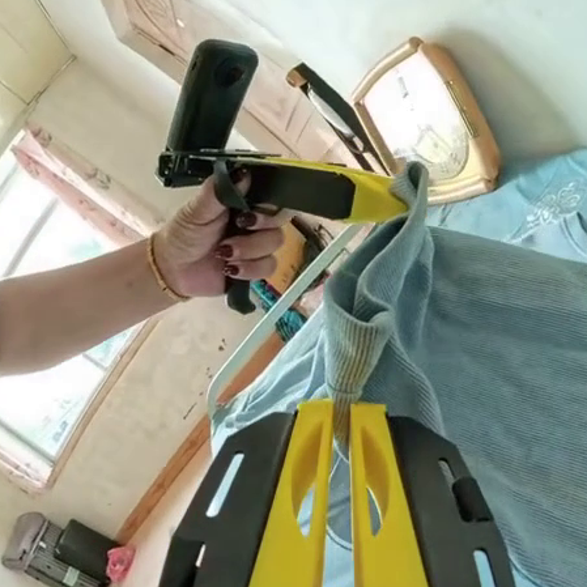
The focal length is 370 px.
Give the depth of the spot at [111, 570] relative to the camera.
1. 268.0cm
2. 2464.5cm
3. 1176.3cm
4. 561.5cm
1.
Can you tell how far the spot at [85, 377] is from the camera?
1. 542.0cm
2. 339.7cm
2.
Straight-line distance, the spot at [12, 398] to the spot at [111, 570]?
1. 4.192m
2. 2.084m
2.
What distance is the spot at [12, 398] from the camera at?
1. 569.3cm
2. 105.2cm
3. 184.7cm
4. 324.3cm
4.
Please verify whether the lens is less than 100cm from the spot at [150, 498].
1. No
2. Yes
1.
